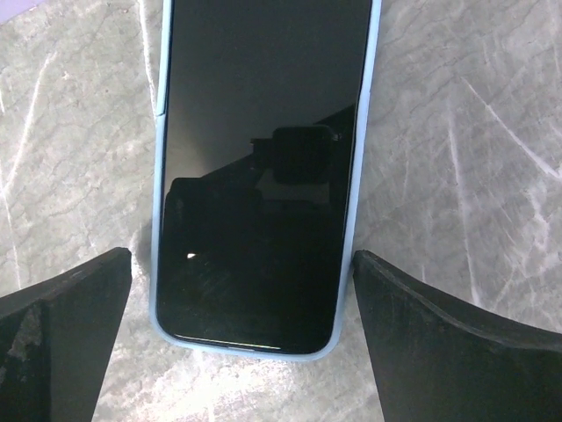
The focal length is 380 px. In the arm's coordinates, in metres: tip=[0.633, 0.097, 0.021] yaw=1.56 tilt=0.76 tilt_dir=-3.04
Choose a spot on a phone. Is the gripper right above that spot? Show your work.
Phone: at (267, 61)
Where the gripper would land: (239, 257)
Gap right in the picture ≈ 0.011 m
Gap up in the picture ≈ 0.072 m
Picture right, in the arm's axes = (cos(yaw), sin(yaw)) = (cos(1.56), sin(1.56)) = (0.011, 1.000)
Picture up, in the arm's axes = (-sin(yaw), cos(yaw)) = (-1.000, 0.011)
Move = gap right × picture right + gap up × picture up = 0.011 × (0.011, 1.000) + 0.072 × (-1.000, 0.011) = (-0.072, 0.012) m
Target = tip + move = (0.633, 0.097) + (-0.072, 0.012) = (0.561, 0.109) m
Distance to move = √((-0.072)² + 0.012²) = 0.073 m
Lined up (within 0.02 m)? 0.073 ≥ 0.02, so no
